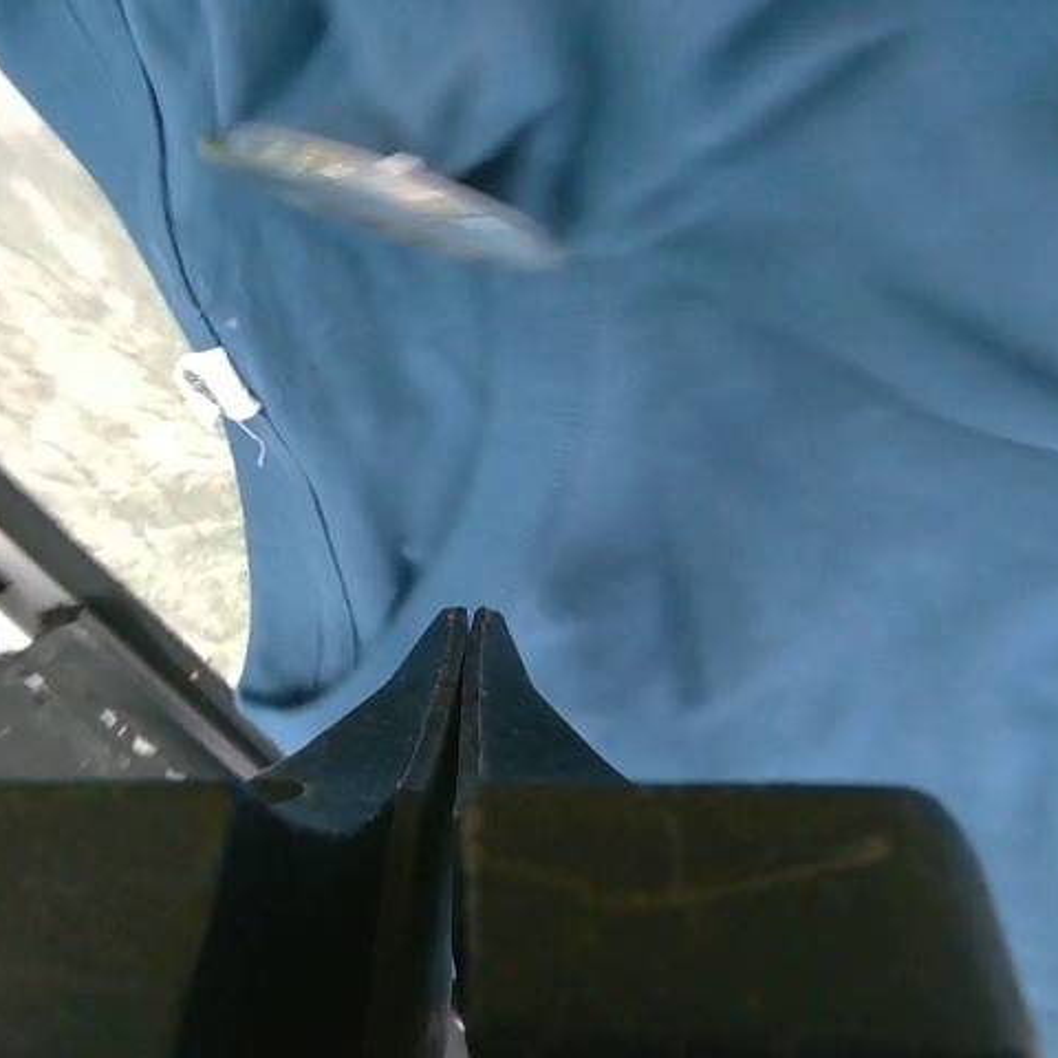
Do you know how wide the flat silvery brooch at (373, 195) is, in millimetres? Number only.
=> 14
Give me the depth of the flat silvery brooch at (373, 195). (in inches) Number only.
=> 5.8
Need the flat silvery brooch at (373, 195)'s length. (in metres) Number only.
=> 0.063
